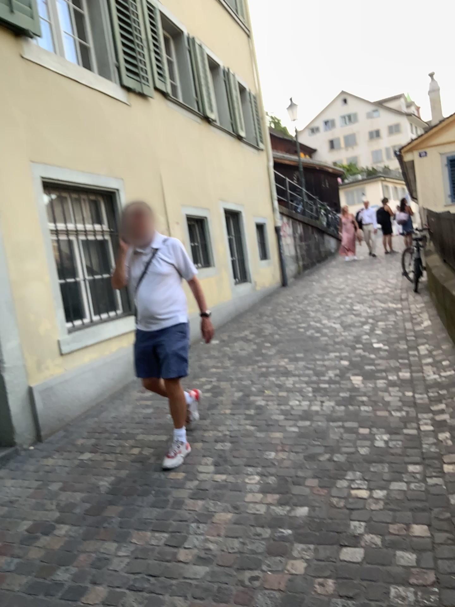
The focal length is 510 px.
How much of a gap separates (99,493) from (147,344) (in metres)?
0.96

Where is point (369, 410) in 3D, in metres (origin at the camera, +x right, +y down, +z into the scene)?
(1.04, 0.80, 3.76)

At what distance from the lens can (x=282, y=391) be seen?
14.6ft

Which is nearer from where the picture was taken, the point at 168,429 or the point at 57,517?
the point at 57,517

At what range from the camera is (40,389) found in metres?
4.05

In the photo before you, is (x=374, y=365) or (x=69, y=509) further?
(x=374, y=365)

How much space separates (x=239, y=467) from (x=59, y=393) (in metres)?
1.84

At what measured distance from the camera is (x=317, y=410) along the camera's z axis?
3906mm

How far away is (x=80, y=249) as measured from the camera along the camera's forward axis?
16.2 feet

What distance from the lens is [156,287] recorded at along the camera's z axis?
11.1 ft

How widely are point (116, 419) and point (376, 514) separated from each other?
2.37 metres

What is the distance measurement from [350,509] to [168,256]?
1.85 metres

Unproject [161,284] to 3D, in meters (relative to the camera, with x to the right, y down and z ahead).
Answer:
(-0.45, -0.11, 3.39)

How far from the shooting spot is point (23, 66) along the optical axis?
4.23m

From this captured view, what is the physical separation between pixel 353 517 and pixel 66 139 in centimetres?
407

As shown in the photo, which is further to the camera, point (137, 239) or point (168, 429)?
point (168, 429)

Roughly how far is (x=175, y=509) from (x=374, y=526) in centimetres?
105

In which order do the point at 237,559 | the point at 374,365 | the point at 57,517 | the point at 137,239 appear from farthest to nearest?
the point at 374,365, the point at 137,239, the point at 57,517, the point at 237,559

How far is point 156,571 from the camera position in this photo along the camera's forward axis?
90.4 inches

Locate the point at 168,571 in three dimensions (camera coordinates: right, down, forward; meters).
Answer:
(-0.27, 1.21, 2.29)

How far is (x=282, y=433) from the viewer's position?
140 inches

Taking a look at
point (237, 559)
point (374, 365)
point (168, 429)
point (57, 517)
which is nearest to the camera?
point (237, 559)

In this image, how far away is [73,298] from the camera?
4.68 meters
